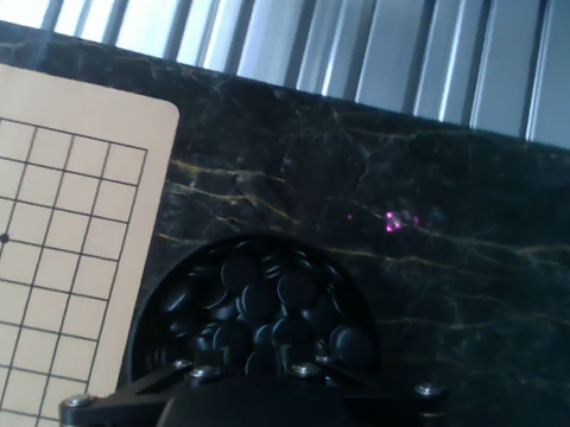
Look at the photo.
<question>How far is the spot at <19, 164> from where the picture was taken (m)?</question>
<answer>It's 0.31 m away.</answer>
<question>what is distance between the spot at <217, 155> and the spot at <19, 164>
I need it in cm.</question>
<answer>About 12 cm, straight-line.</answer>
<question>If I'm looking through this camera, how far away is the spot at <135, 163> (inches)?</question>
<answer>It's about 13 in away.</answer>
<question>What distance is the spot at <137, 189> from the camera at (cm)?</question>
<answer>33 cm or so.</answer>
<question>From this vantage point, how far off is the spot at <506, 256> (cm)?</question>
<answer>Around 37 cm.</answer>
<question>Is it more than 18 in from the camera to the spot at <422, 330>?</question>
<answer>No.</answer>
